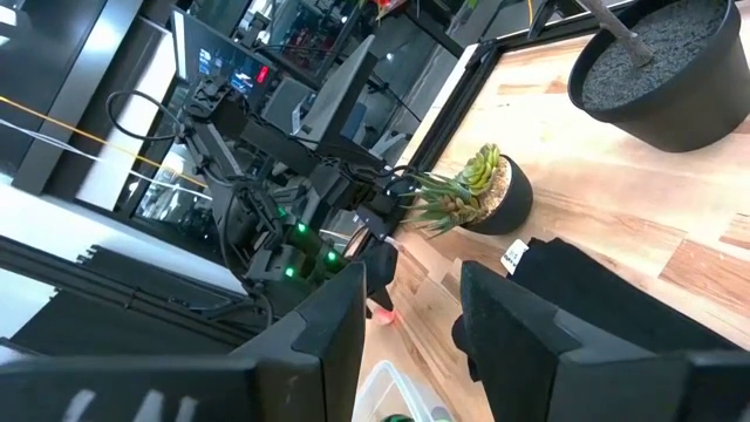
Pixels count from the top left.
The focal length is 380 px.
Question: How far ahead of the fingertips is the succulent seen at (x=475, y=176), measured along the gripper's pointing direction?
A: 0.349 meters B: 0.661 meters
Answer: A

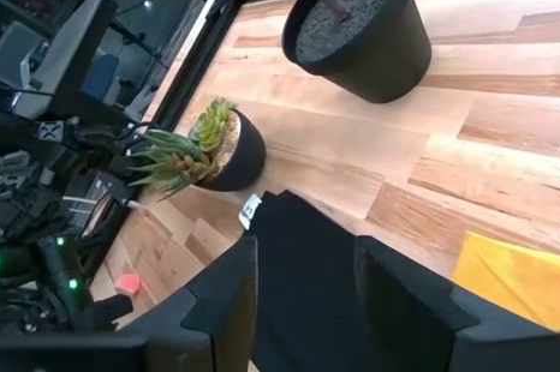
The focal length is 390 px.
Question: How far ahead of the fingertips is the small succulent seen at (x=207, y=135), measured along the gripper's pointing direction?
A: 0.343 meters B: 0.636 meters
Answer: A

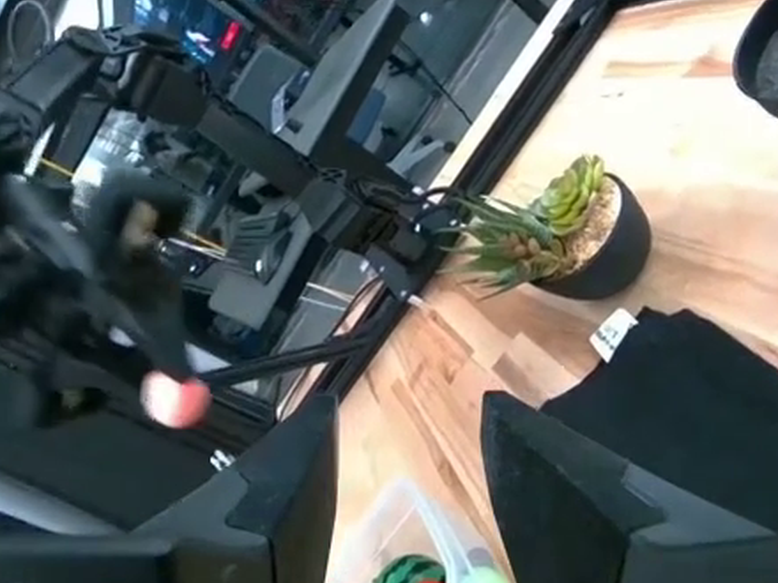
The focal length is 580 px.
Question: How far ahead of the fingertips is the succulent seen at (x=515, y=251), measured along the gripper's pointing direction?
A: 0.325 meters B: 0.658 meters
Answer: A

